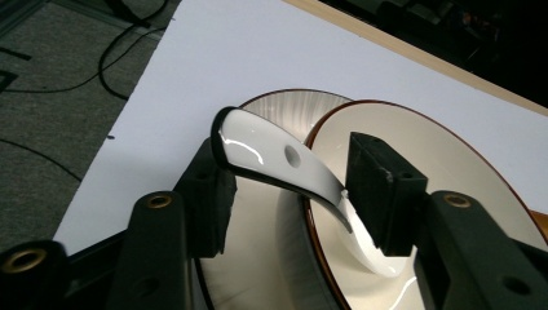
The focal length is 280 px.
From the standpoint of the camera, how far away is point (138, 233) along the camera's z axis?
6.2cm

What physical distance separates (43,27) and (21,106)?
1.206ft

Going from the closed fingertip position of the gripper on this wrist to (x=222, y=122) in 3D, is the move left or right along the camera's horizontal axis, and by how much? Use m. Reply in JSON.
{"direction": "left", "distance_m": 0.022}

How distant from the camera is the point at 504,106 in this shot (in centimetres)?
39.1

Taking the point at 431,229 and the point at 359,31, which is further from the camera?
the point at 359,31

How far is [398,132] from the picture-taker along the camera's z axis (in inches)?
5.38

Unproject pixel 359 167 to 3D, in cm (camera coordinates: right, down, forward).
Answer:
(2.8, 0.4, 9.2)

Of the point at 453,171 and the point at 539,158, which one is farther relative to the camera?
the point at 539,158

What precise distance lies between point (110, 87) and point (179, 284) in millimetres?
1089

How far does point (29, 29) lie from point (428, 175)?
4.295ft

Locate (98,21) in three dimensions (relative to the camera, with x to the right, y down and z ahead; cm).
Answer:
(-69.4, -53.1, 110.1)

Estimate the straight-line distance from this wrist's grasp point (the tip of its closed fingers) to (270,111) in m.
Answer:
0.07

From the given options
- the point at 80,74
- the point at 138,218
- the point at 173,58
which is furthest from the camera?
the point at 80,74

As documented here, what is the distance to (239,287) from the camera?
0.12 meters

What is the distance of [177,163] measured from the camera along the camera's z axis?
155 mm

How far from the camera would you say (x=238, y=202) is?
0.14 meters

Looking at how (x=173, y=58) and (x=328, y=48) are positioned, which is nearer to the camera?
(x=173, y=58)

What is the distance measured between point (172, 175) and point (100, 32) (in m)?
1.21

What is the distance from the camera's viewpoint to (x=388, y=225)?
0.08m

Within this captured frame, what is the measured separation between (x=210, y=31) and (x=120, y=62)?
0.98m

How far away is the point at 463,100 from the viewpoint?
1.137 ft

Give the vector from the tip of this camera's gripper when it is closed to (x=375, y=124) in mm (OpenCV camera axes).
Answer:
(38, -16, 21)

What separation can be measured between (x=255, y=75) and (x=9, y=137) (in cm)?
87.2

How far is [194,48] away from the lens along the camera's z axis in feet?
0.70

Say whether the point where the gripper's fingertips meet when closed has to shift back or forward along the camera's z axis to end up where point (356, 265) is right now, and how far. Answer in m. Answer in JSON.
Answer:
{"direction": "forward", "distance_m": 0.038}

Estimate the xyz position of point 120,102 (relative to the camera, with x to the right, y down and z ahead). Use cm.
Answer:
(-51.7, -17.7, 94.0)

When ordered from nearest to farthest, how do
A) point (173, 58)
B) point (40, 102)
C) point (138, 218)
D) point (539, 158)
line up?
point (138, 218), point (173, 58), point (539, 158), point (40, 102)
